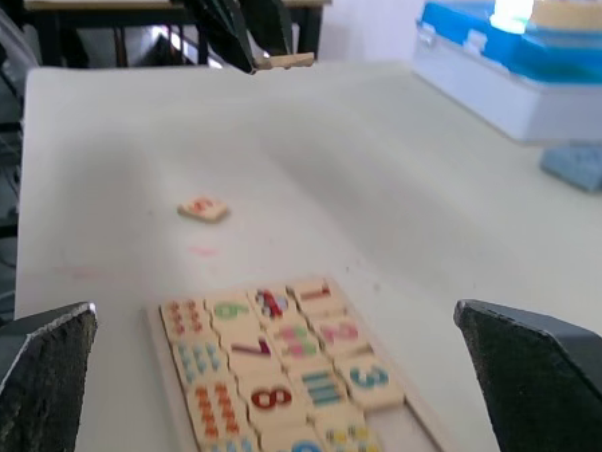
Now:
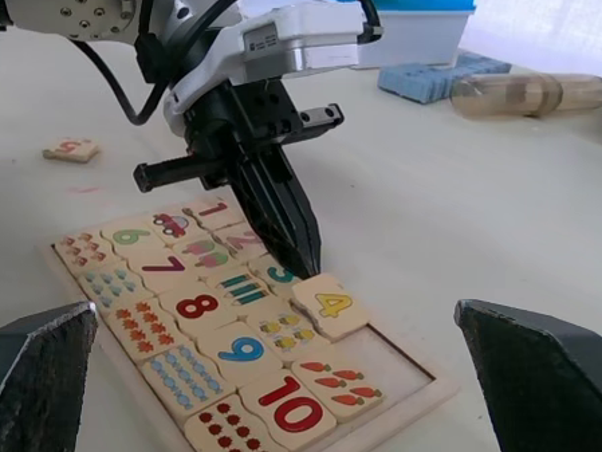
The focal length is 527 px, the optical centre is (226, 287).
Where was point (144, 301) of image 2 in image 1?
[223, 382]
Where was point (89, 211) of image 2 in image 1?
[201, 276]
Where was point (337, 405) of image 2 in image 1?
out of view
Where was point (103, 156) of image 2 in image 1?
[230, 218]
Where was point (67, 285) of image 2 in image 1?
[161, 352]
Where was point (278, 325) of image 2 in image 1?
[345, 435]
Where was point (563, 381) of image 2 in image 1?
on the gripper
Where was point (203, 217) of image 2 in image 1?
[303, 302]
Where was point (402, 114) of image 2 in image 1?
[560, 202]
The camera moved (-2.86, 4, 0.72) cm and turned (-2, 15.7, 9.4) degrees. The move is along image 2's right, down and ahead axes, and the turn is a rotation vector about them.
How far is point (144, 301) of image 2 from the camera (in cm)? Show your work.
Match in image 1: (223, 382)
Lens distortion: small
With the camera's turn undone = (223, 382) rotated by (2, -15.7, -9.4) degrees = (91, 377)
Shift in y = 377 - 301 = 76 px
Pixels from centre = 377 - 287 = 90 px
Depth = (focal length * move down - pixels from centre * move ahead) / shift = (527 * 4 - 90 * 0.72) / 76 = (2108 - 64.8) / 76 = 2043.2 / 76 = 26.9 cm
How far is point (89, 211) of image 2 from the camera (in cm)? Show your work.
Match in image 1: (201, 276)
Lens distortion: small
With the camera's turn undone = (201, 276) rotated by (2, -15.7, -9.4) degrees = (48, 273)
Shift in y = 273 - 211 = 62 px
Pixels from centre = 273 - 287 = -14 px
Depth = (focal length * move down - pixels from centre * move ahead) / shift = (527 * 4 - (-14) * 0.72) / 62 = (2108 - (-10.08)) / 62 = 2118.08 / 62 = 34.2 cm
